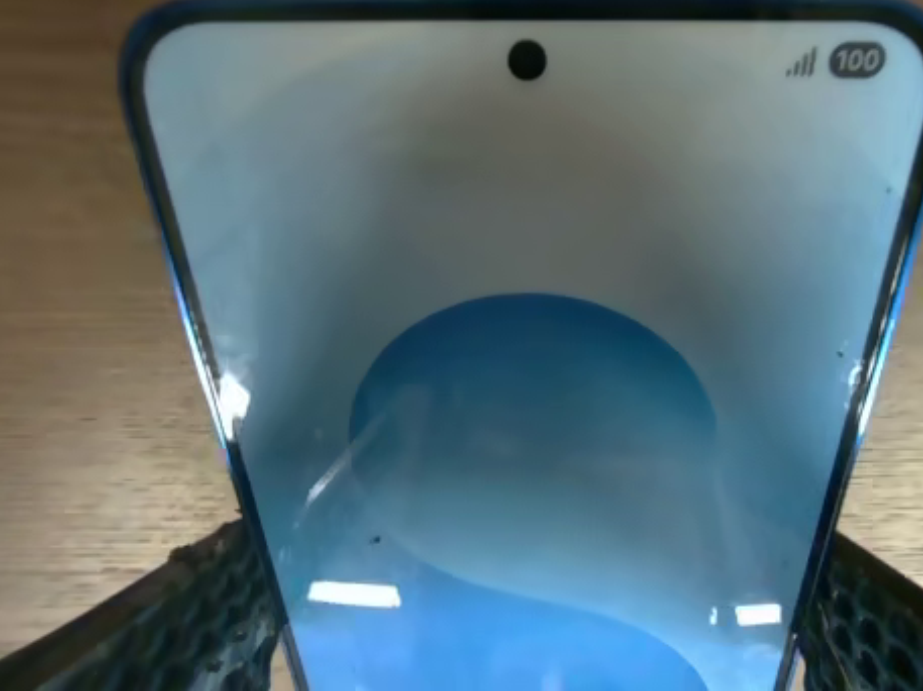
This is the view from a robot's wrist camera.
Report the depth value at the phone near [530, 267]. Report lengths in mm.
Answer: 68 millimeters
How far should you strafe to line up with the phone, in mm?
Answer: left by 1 millimeter
